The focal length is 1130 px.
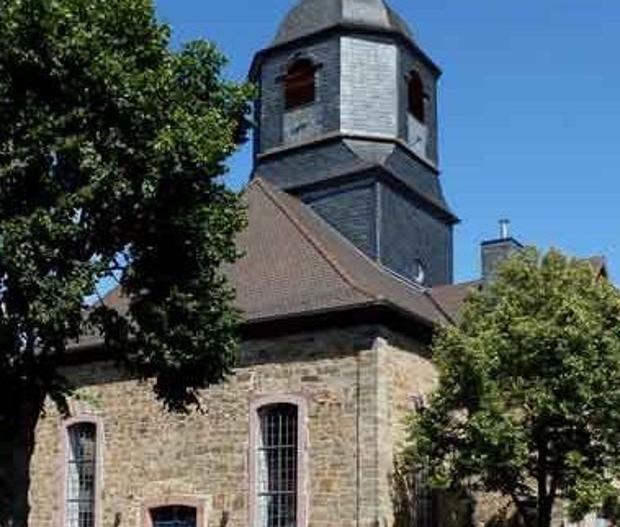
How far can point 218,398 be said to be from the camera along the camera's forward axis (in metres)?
25.8

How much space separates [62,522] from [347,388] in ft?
30.5

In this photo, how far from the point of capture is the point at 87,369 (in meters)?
28.8

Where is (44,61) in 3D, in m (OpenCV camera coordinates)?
(-3.50, -2.67, 14.90)

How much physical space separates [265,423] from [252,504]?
5.94 feet

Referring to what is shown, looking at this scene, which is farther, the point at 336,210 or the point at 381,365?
the point at 336,210

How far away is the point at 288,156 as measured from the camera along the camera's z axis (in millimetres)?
30522

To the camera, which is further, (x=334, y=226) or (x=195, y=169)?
(x=334, y=226)

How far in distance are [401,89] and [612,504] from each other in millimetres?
12577

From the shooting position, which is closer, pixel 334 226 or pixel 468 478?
pixel 468 478

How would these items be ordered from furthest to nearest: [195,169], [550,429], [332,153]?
[332,153], [550,429], [195,169]

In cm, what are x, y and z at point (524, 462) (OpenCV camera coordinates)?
(430, 400, 2286)

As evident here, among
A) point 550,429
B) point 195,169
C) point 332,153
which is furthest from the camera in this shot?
point 332,153

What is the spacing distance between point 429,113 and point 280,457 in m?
12.0

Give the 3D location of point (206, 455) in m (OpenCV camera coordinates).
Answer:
(-2.35, 4.38, 25.69)

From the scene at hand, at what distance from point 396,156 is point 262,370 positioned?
7.66m

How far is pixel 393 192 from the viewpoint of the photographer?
96.8 feet

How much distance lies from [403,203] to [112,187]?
1577 cm

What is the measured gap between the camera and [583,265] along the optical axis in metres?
24.8

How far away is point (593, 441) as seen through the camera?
76.0ft

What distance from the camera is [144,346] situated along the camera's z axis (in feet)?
54.8

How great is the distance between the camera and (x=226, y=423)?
2555cm

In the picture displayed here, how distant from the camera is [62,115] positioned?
49.6 ft
